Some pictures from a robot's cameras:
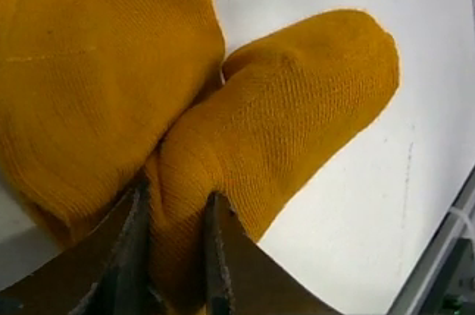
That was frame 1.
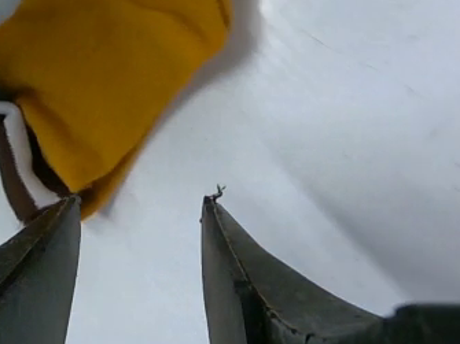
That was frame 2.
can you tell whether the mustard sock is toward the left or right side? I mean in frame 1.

right

